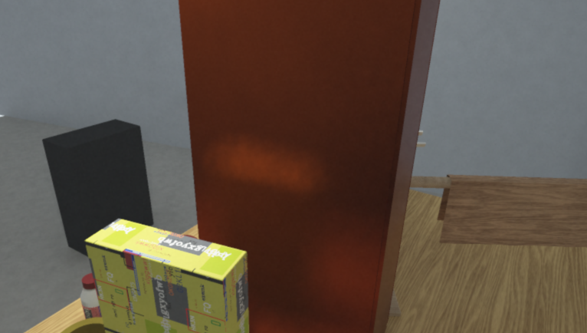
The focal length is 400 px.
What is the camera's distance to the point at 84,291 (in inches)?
27.88

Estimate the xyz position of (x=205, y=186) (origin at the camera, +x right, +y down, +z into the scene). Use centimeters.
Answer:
(-12.7, 2.8, 59.0)

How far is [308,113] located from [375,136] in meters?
0.083

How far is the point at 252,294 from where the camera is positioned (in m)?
0.632

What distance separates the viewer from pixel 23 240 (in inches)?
94.55

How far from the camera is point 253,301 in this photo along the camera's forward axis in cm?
63.7

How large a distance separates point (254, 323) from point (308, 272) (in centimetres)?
16.1

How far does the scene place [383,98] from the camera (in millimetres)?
437

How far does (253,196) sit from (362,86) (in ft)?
0.715

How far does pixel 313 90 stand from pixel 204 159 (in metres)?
0.198

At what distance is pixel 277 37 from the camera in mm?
462

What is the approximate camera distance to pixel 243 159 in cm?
54.5

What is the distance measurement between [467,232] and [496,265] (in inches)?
9.52

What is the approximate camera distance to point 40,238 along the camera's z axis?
7.962ft

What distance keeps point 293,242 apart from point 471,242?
42.6 centimetres

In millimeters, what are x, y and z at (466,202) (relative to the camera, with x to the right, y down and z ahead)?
(328, 68, 760)

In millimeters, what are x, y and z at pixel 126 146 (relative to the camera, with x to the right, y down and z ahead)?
(-927, -108, 2279)

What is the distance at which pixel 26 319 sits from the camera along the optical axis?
6.055 feet
